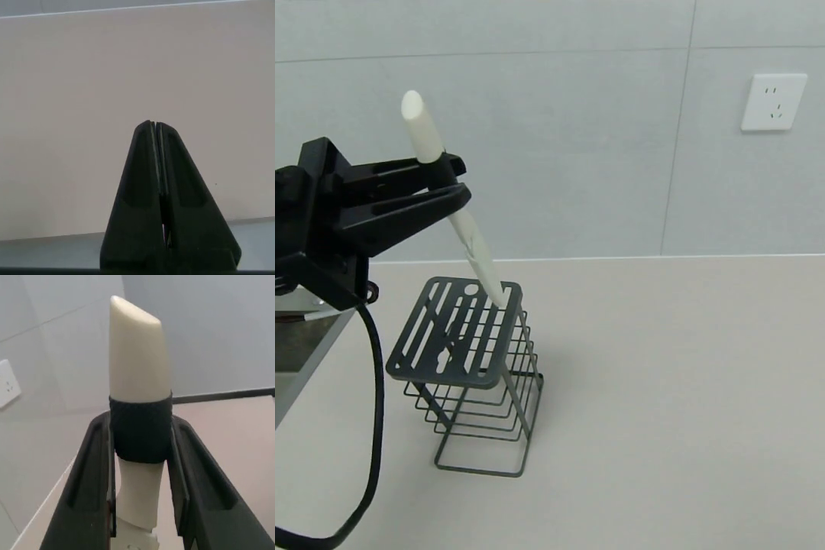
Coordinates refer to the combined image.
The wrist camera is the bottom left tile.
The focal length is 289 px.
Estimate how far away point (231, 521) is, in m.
0.072
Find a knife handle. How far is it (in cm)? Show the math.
Pixel: (138, 359)
Endpoints: (110, 415), (171, 413)
Span in the image = √((171 − 110)² + (415 − 413)²) = 61 px
Physical span ≈ 2.2 cm
Depth = focal length × physical span / span in the image = 289 × 2.2 / 61 = 10.4 cm
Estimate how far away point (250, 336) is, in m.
1.985
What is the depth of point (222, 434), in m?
0.827
